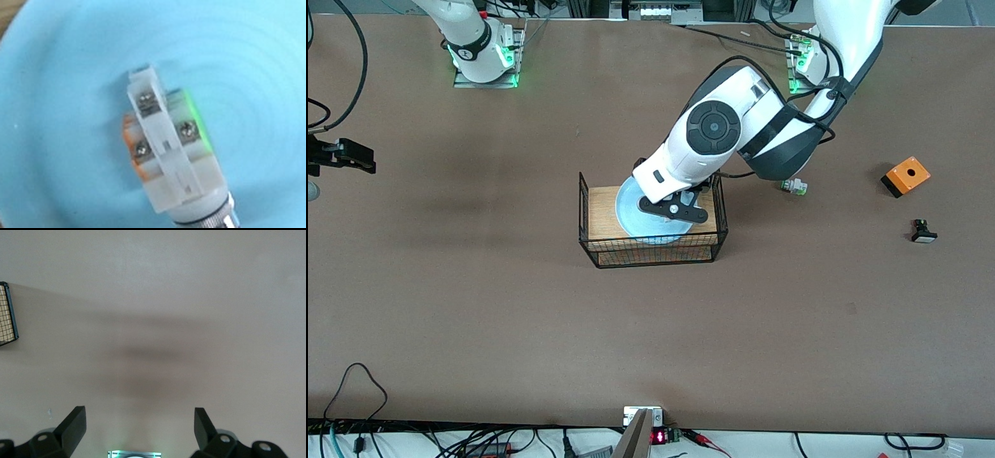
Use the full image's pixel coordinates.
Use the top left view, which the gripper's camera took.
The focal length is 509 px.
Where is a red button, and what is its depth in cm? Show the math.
Location: (179, 163)
Endpoints: (141, 177), (212, 148)
Size in pixels = sqrt((212 - 141)^2 + (177 - 148)^2) = 77 px
True size ≈ 2.9 cm
Distance from the camera = focal length * true size / size in pixels = 509 * 2.9 / 77 = 19.2 cm
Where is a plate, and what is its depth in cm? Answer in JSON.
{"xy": [294, 81], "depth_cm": 23.3}
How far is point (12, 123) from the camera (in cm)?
20.2
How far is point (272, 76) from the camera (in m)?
0.23
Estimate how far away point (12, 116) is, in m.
0.20
